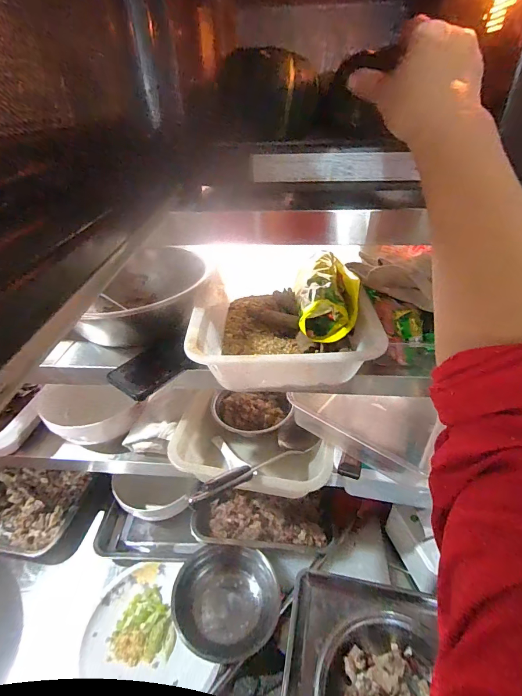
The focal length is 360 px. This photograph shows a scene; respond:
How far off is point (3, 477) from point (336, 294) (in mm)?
879

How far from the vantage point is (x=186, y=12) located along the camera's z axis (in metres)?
0.360

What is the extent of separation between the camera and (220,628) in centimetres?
60.8

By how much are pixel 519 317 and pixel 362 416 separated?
41.1 cm

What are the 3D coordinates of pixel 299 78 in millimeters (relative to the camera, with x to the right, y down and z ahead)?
(38, -271, 362)

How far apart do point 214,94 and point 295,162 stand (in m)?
0.105

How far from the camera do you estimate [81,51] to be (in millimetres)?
194

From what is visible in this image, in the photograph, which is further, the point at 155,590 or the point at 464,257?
the point at 155,590

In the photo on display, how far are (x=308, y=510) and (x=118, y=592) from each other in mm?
388

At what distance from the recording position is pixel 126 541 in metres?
0.776

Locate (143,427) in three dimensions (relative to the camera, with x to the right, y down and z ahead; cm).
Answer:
(-21.4, 14.6, 66.1)

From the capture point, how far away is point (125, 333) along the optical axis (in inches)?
23.35

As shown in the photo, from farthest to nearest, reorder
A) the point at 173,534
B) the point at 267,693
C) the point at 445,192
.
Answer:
the point at 173,534 → the point at 267,693 → the point at 445,192

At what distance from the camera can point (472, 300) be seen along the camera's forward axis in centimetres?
25.4

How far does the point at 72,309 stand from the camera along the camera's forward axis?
0.156 metres

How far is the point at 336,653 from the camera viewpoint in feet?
1.633

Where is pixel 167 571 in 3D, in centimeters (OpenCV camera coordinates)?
(-18.1, 43.5, 70.1)

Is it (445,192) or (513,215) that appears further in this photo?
(445,192)

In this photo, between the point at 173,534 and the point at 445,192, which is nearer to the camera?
the point at 445,192

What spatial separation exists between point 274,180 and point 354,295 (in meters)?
0.185

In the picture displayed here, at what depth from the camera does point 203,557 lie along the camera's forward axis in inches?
25.94

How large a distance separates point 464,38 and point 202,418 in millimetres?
612

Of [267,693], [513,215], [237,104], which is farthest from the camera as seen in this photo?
[267,693]
